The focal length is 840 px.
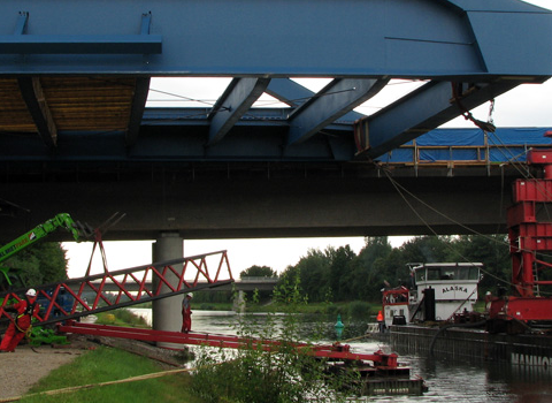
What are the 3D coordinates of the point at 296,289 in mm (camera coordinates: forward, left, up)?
(14140, -336, -1461)

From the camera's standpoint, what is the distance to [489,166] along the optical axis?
95.7 ft

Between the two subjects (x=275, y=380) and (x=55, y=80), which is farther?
(x=55, y=80)

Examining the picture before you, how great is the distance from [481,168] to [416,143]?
2517mm

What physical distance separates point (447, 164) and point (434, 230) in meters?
4.28

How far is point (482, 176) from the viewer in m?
30.0

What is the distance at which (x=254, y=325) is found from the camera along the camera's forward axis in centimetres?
1512

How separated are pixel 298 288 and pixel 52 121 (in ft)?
35.3

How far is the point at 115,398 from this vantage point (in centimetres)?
1179

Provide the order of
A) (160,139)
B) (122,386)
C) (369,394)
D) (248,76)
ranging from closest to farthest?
(122,386), (248,76), (369,394), (160,139)

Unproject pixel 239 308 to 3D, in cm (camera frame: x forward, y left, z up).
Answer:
(1439, 61, -180)

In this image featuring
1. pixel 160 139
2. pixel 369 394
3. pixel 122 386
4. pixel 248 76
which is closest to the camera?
pixel 122 386

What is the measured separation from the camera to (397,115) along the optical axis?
21994 millimetres

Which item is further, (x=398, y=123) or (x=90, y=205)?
(x=90, y=205)

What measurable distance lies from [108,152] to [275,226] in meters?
7.00

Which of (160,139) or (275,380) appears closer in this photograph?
(275,380)

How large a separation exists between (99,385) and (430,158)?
60.5 ft

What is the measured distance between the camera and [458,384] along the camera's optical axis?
87.8 feet

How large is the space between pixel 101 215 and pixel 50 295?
7.68 meters

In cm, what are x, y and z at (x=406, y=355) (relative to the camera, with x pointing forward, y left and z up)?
(4468, -685, -803)

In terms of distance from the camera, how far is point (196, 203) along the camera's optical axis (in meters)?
29.5

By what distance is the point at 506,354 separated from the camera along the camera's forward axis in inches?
1324

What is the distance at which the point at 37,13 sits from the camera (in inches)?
623
